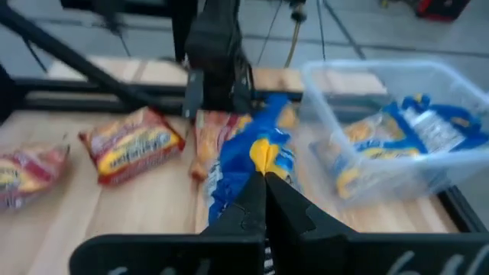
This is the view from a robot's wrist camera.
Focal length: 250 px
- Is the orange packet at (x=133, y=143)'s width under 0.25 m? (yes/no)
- yes
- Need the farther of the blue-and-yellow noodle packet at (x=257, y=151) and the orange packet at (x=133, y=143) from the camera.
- the orange packet
